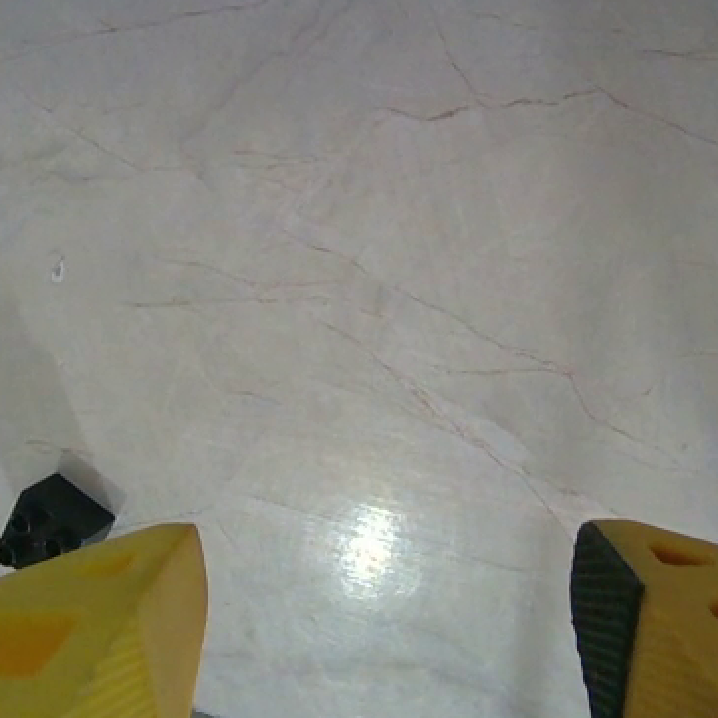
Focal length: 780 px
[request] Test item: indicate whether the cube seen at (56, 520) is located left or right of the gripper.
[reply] Left
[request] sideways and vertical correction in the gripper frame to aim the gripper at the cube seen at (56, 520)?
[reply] Left: 4.8 in; down: 5.4 in
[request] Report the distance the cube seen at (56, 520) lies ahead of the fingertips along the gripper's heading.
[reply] 5.8 in
